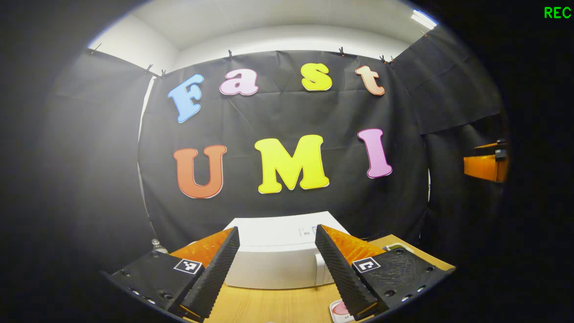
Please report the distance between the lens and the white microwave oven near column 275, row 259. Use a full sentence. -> The depth at the white microwave oven near column 275, row 259 is 12.3 inches.
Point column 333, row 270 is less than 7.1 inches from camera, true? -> yes
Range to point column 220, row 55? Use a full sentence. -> The estimated depth of point column 220, row 55 from the camera is 31.5 inches.
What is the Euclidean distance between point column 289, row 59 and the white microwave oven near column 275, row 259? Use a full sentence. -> The direct distance between point column 289, row 59 and the white microwave oven near column 275, row 259 works out to 42.9 inches.
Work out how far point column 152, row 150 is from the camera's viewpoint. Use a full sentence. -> From the viewpoint of this photo, point column 152, row 150 is 24.0 inches away.
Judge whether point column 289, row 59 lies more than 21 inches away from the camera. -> yes
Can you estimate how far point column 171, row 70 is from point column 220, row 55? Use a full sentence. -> Measured point to point, point column 220, row 55 and point column 171, row 70 are 16.8 inches apart.
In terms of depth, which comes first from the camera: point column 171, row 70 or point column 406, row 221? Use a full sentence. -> For point column 171, row 70 versus point column 406, row 221, closer to the camera is point column 406, row 221.
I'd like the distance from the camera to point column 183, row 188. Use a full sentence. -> The depth of point column 183, row 188 is 25.0 inches.
